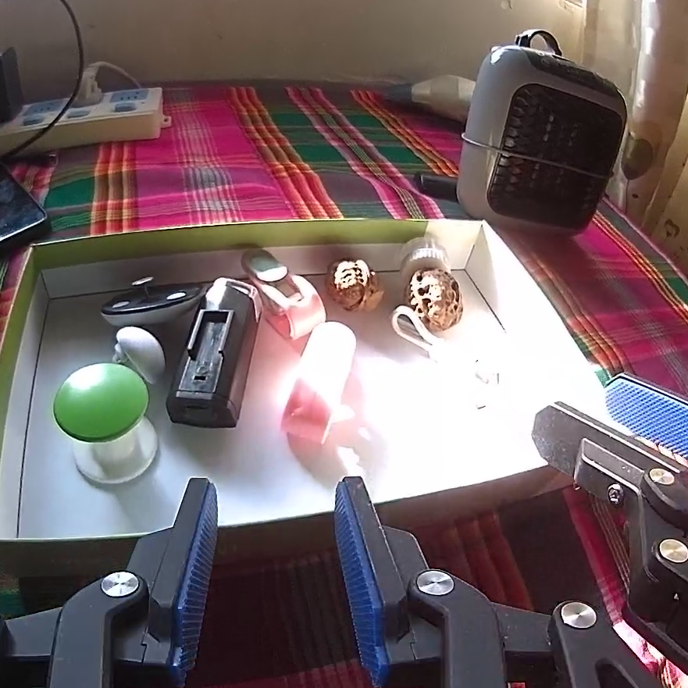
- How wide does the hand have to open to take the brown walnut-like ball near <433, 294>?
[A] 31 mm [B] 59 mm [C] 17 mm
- A
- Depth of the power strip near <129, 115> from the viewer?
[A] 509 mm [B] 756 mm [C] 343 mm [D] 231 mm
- C
